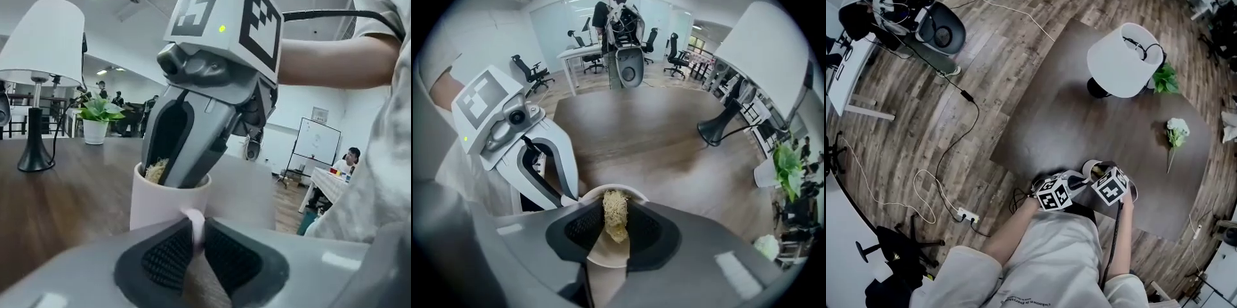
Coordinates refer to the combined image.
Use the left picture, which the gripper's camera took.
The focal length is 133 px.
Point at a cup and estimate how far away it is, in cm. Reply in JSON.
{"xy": [162, 202], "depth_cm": 10.1}
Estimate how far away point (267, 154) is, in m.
3.645
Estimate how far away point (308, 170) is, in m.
2.966
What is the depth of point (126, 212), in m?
0.178
